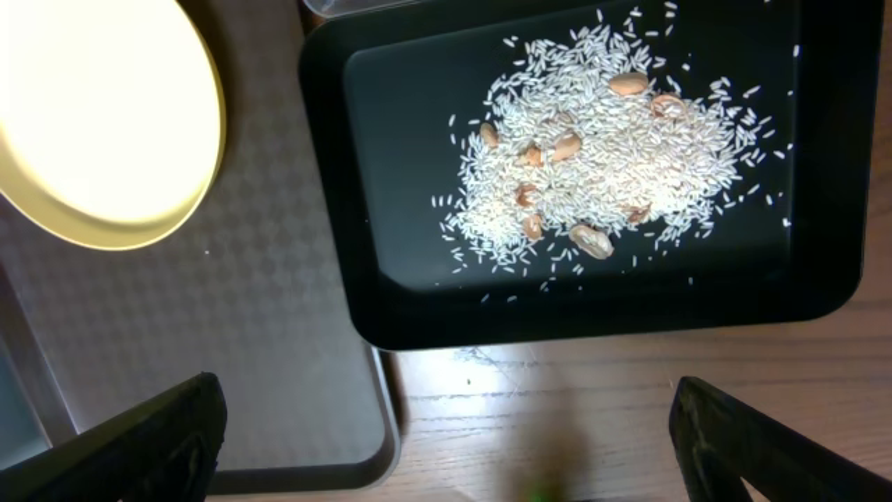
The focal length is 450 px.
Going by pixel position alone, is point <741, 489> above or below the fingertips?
Below
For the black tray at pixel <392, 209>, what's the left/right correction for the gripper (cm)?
Left by 3.3cm
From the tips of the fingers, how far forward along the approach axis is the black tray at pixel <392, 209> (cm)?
20.2cm
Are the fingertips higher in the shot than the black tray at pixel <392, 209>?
No
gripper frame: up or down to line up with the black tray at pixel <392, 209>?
Down
